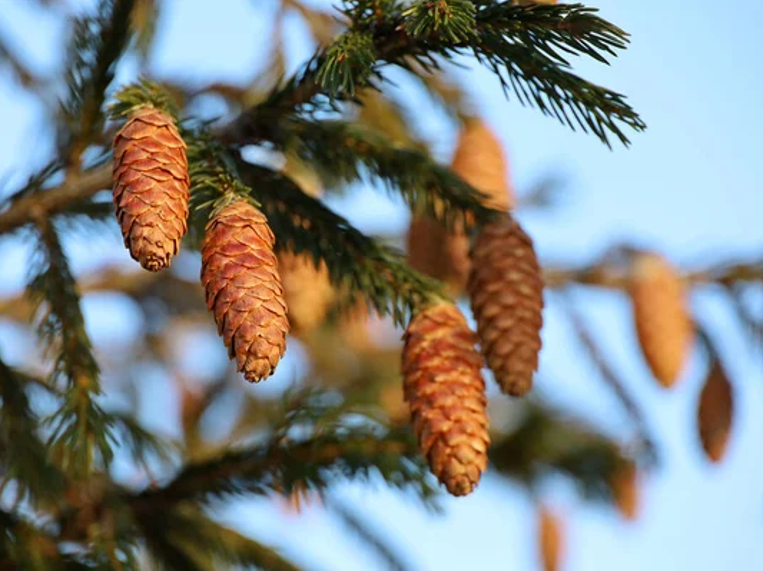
Question: Compare the depth of the fir branch seen at [298, 467] and the pine cone seen at [447, 395]. Which is farther? Reply in plain English.
Answer: The fir branch is further away.

Question: Which has the lower depth value, the conifer branch seen at [70, 359] or the surface at [537, 438]? Reply in plain English.
Answer: I'd say the conifer branch seen at [70, 359].

Question: How far off is the surface at [355, 243] from whoever took this picture? Reply in plain English.
Answer: It's about 88.2 centimeters away.

Question: How much distance separates the camera from the surface at [142, 458]? Reply in plain English.
Answer: The camera is 98.0 centimeters from the surface at [142, 458].

Question: how far away is the surface at [378, 432] from the camera in this shot
Reply in plain English.
Answer: It's about 96.9 centimeters away.

